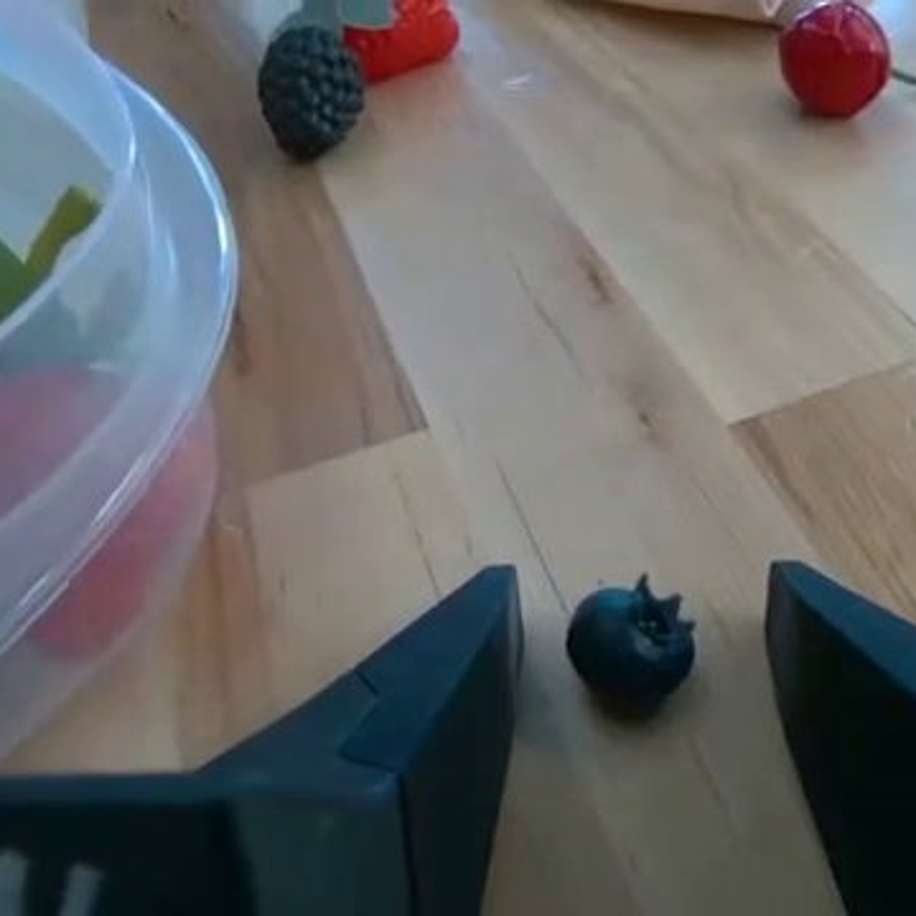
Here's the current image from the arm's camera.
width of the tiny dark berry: 1.6 centimeters
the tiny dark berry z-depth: 10.0 centimeters
